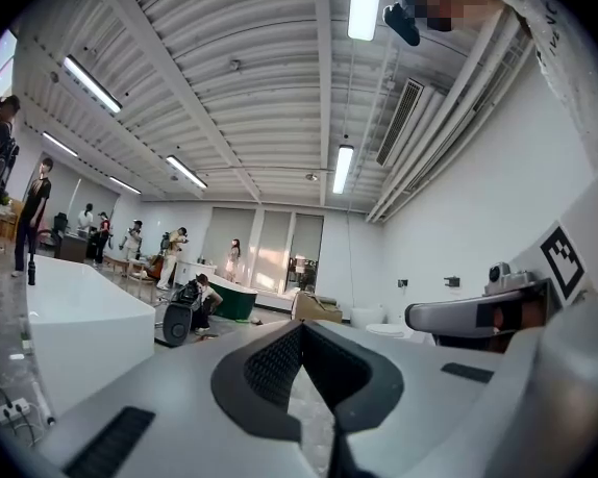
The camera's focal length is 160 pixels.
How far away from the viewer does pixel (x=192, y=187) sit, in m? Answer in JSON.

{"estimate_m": 4.01}

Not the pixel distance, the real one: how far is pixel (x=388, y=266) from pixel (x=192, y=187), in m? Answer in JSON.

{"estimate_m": 5.63}

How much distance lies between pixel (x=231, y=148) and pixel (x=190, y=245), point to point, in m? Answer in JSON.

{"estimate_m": 3.36}

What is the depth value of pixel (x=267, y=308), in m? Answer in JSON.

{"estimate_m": 3.72}

